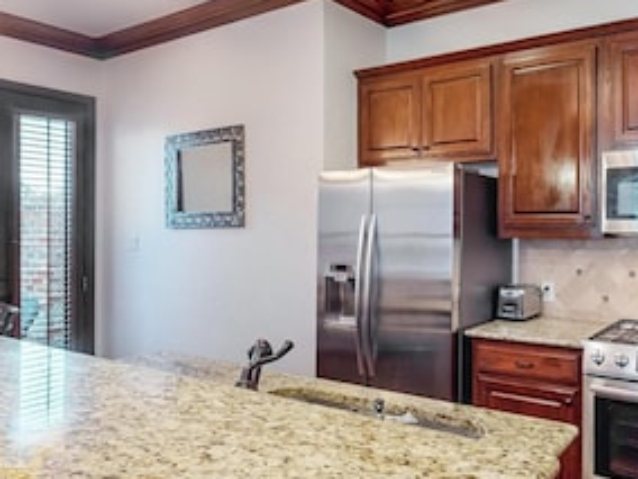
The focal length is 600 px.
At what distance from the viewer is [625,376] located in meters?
2.34

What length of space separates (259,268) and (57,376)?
7.78 ft

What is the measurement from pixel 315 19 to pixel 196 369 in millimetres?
2200

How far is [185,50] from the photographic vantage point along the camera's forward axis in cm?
427

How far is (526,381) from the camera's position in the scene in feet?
8.88

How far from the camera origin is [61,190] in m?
4.81

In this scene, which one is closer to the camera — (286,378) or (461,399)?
(286,378)

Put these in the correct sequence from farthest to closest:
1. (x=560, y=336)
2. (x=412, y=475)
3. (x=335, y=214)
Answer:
(x=335, y=214) → (x=560, y=336) → (x=412, y=475)

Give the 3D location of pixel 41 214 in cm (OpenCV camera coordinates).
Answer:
(-185, -18, 472)

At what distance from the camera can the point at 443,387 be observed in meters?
2.89

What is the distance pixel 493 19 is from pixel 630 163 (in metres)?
1.30

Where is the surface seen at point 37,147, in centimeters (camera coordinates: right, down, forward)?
(-187, -65, 468)

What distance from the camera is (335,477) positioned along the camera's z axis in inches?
31.3

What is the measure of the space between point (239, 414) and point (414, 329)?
1.97 meters

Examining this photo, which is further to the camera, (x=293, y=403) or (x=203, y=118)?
(x=203, y=118)

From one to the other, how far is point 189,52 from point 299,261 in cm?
169

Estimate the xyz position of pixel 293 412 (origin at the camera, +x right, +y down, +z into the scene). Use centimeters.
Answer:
(-3, 30, 110)

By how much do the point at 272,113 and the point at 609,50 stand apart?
6.41 ft

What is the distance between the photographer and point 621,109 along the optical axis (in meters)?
2.61

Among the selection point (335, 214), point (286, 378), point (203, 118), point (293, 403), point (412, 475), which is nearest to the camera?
point (412, 475)

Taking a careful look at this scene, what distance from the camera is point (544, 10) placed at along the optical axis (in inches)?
123

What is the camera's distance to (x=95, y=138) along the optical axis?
16.1ft

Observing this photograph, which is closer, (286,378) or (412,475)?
(412,475)
